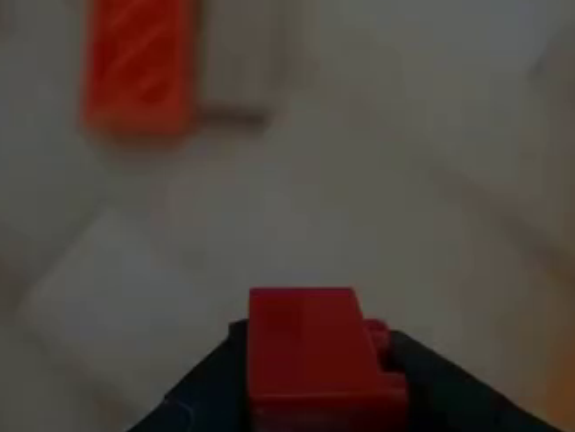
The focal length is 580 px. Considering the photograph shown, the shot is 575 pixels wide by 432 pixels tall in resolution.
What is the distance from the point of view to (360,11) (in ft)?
0.725

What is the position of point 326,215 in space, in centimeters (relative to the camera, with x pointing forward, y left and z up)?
(20.2, -1.3, 0.0)

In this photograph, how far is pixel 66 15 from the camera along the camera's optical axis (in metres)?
0.205

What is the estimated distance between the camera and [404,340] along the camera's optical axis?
9.6 centimetres

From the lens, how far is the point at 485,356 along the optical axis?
0.649ft

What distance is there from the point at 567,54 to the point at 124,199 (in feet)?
0.580

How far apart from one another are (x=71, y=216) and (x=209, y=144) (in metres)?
0.053

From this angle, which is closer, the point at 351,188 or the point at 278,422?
the point at 278,422

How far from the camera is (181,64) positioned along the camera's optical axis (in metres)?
0.184

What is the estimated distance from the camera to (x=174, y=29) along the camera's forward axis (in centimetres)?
18.7

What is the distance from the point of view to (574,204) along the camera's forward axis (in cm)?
21.5

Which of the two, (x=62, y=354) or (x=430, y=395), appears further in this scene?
(x=62, y=354)

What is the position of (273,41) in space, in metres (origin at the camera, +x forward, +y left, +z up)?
(0.200, 0.005, 0.059)

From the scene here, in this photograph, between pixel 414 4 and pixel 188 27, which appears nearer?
pixel 188 27

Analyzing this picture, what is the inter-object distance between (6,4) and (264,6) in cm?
9.2

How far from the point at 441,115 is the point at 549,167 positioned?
45 mm

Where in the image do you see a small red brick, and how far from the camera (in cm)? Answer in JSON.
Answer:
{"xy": [315, 374], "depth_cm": 7.8}

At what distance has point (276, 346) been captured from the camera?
8.5 centimetres
